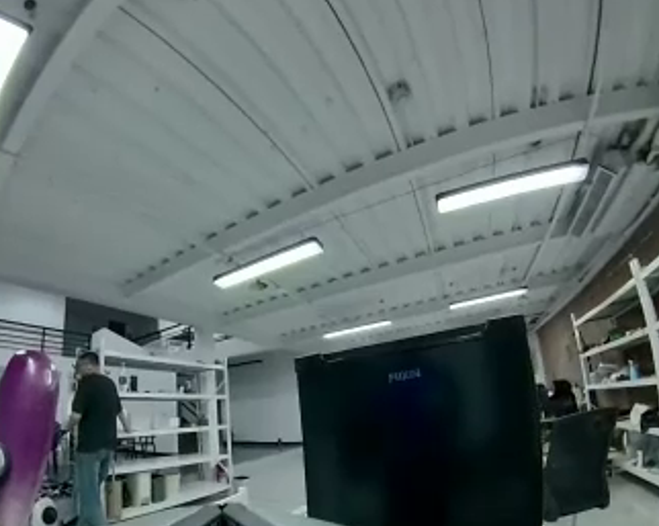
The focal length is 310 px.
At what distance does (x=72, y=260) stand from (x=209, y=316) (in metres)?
2.477

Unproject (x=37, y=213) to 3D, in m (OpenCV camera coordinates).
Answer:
(-2.398, -0.615, 1.952)

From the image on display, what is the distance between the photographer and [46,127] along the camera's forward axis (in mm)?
1425

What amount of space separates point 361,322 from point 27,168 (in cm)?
565.2

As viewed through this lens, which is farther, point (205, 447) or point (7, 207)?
point (205, 447)

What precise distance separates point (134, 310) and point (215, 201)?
2.383m

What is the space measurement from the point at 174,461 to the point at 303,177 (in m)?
3.341

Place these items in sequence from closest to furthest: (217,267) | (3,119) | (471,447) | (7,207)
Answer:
1. (471,447)
2. (3,119)
3. (7,207)
4. (217,267)

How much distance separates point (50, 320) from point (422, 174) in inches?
357.59

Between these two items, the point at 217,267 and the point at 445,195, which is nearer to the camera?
the point at 445,195

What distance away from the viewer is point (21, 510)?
0.274 ft

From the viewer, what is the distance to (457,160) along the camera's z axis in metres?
2.387

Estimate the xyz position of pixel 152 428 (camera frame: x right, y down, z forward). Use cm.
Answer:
(-208.4, 196.7, 291.6)

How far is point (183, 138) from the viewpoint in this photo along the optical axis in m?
1.928

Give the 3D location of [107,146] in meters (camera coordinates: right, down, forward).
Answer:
(-1.391, -0.885, 1.748)

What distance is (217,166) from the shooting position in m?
2.243

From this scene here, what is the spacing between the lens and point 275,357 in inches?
246.60

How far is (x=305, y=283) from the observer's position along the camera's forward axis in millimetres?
4468

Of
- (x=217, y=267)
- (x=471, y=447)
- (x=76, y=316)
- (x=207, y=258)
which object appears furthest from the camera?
(x=76, y=316)

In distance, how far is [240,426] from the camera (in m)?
5.887

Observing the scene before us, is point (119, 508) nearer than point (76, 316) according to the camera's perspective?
Yes

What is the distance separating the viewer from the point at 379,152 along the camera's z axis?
8.142 feet

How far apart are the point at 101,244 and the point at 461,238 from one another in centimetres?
402.4
